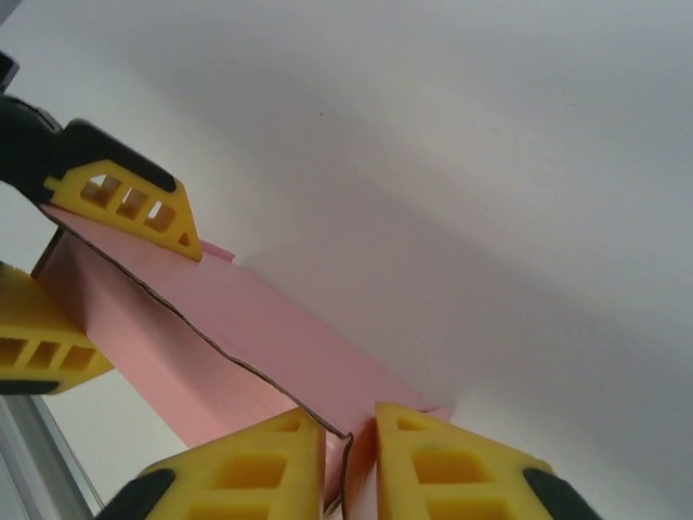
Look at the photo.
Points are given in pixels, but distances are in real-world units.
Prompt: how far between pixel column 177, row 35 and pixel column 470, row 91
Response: The distance is about 10.5in.

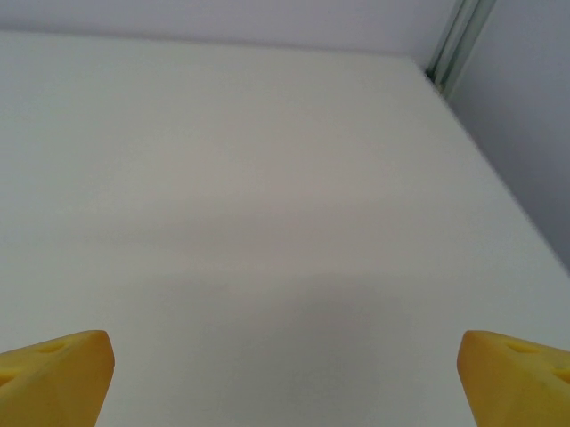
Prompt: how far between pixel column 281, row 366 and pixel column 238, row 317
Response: The distance is about 1.6in.

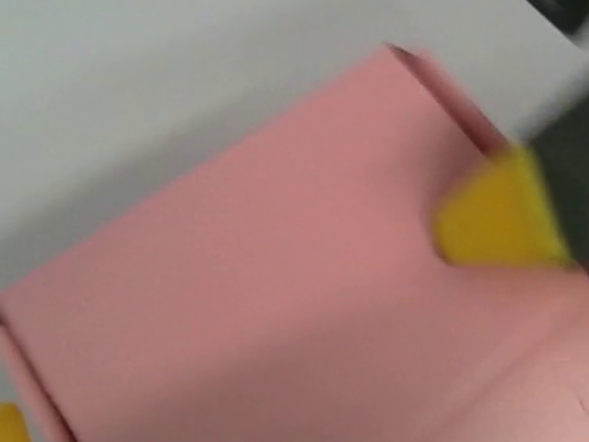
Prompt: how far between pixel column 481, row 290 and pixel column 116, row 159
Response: The distance is about 8.3in.

